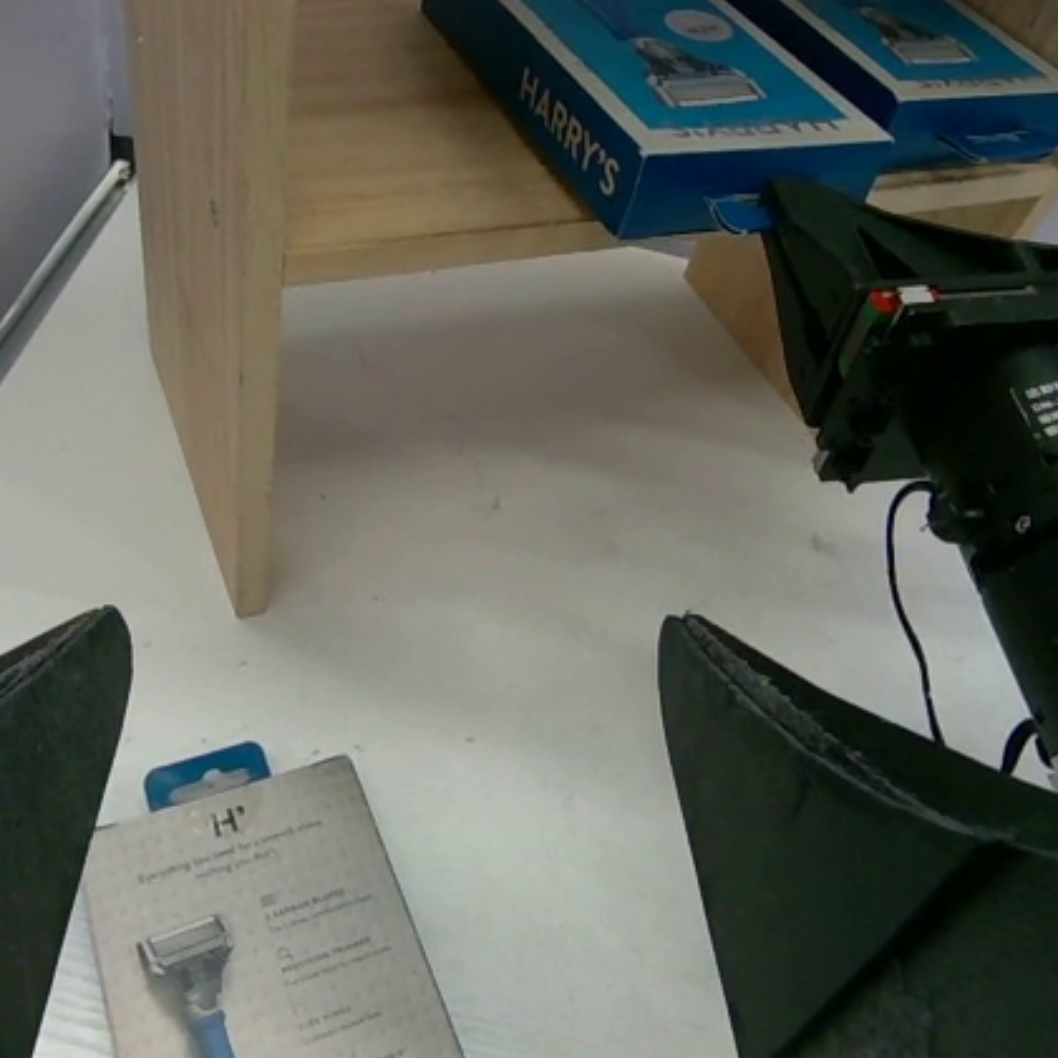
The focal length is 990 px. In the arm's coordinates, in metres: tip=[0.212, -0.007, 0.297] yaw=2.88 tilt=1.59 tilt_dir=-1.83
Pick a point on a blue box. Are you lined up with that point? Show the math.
Blue box: at (633, 76)
Where the gripper would land if lowered vertically: (306, 1033)
Error right in the image ~ 0.079 m
Error up in the image ~ 0.273 m
Image right, in the arm's axes = (cos(yaw), sin(yaw)) = (cos(2.88), sin(2.88)) = (-0.966, 0.259)
Image up, in the arm's axes = (-sin(yaw), cos(yaw)) = (-0.259, -0.966)
Move = error right * image right + error up * image up = 0.079 * (-0.966, 0.259) + 0.273 * (-0.259, -0.966) = (-0.147, -0.243) m
New position = tip + move = (0.212, -0.007) + (-0.147, -0.243) = (0.065, -0.250) m
Distance to move = sqrt((-0.147)**2 + (-0.243)**2) = 0.284 m
Lined up (within 0.02 m)? 0.284 >= 0.02, so no
